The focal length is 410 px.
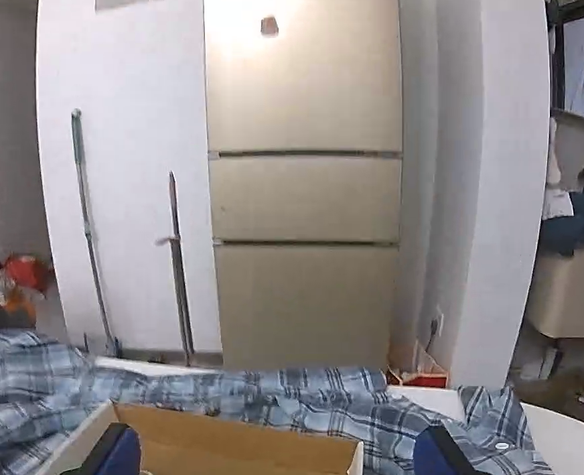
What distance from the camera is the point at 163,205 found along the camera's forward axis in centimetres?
166.4

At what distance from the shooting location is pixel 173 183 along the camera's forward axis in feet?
4.37

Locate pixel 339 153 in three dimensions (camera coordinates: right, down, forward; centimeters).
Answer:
(12.5, -22.8, 108.5)

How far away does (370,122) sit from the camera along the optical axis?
1059 mm

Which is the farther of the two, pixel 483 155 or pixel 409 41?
pixel 409 41

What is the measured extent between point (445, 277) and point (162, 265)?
116.2cm

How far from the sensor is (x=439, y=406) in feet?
1.35

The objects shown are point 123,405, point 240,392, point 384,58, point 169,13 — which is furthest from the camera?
point 169,13

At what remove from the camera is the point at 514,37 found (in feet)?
3.39

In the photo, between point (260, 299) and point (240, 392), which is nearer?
point (240, 392)

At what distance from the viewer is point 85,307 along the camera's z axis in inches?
70.70

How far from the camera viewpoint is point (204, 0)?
993 millimetres

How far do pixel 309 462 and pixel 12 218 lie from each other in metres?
3.35

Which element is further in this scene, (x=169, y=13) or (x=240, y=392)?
(x=169, y=13)

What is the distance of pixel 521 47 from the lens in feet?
3.40

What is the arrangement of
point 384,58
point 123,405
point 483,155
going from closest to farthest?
point 123,405
point 384,58
point 483,155

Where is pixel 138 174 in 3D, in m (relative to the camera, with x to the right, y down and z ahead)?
(-0.634, -0.282, 1.636)

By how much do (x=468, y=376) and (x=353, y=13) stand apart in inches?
48.32

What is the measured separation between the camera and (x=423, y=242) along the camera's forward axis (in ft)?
5.49

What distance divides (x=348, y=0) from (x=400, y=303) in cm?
124.9

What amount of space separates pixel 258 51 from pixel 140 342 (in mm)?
1431

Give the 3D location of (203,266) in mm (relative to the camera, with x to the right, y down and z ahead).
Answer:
(-375, 120, 1716)

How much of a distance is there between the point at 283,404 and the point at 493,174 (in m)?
1.04
